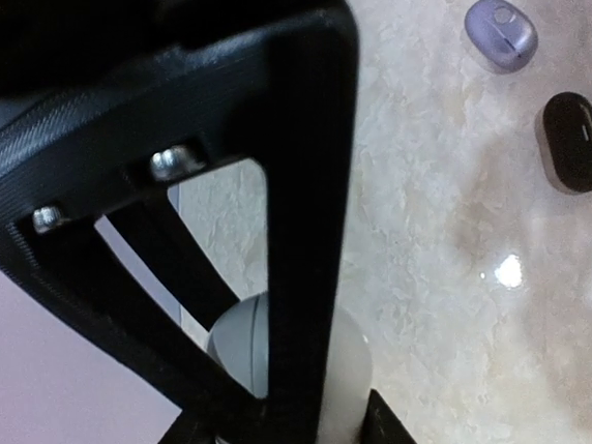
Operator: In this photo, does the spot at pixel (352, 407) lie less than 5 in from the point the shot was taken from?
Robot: yes
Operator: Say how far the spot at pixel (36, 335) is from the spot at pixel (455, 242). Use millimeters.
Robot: 560 mm
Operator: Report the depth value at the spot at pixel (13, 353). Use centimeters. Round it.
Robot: 38 cm
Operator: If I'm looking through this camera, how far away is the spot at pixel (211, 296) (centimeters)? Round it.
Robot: 9 cm
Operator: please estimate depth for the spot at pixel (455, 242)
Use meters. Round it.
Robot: 0.25 m
